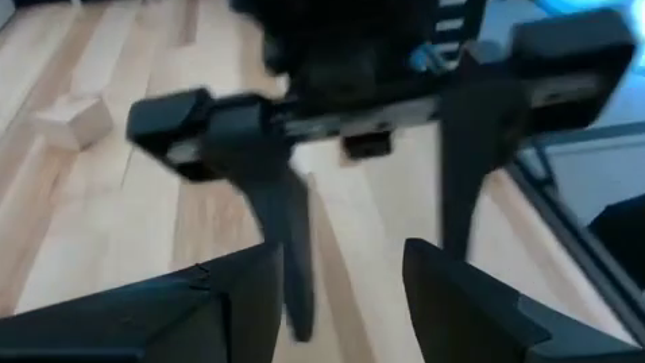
The image puts the surface at (298, 232) at a depth of 163 millimeters.
In the depth comparison of the surface at (146, 143) and the surface at (597, 277), the closer one is the surface at (146, 143).
Measured point to point, the surface at (539, 95) and the surface at (146, 143) are 147 millimeters apart.
The surface at (539, 95) lies at roughly 157 millimeters from the camera.
